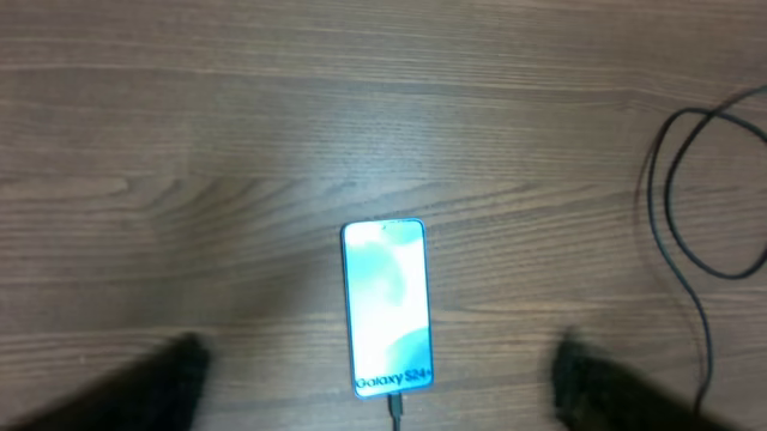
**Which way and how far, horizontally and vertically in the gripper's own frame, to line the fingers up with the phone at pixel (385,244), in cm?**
right by 0.1 cm and down by 10.5 cm

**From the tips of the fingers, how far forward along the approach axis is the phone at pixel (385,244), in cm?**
23.3 cm

